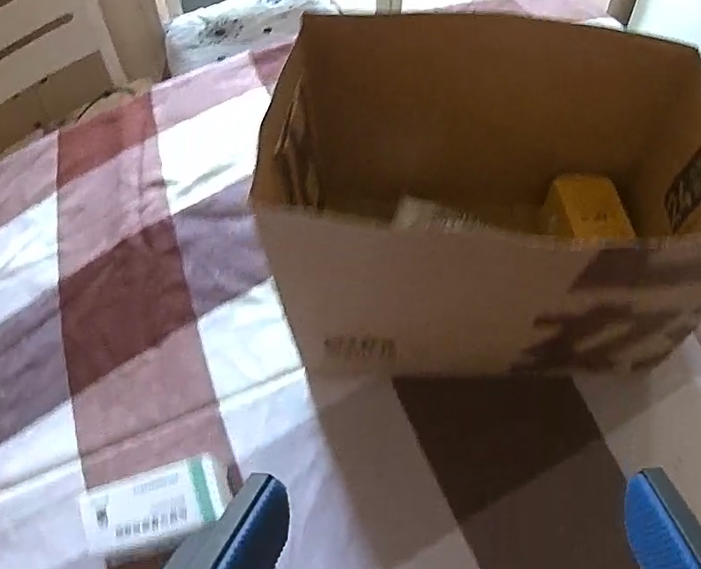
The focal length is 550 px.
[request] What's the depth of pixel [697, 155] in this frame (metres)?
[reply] About 0.257 m
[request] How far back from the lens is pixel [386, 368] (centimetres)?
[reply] About 32.5 cm
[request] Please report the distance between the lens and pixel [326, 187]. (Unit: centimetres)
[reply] About 38.7 cm
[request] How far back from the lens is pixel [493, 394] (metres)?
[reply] About 0.324 m
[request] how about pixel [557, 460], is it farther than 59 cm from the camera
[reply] No
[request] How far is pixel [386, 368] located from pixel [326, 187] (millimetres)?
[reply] About 141 mm
